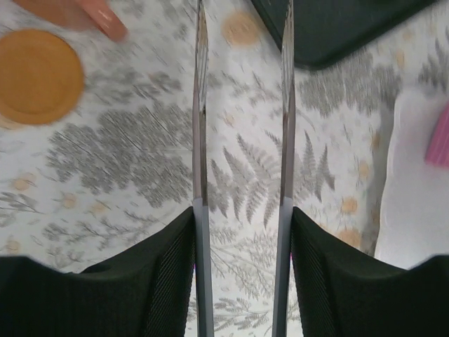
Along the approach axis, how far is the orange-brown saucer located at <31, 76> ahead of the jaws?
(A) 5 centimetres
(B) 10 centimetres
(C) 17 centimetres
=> C
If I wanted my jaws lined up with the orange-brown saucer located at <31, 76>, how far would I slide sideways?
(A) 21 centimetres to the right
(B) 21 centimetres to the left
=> B
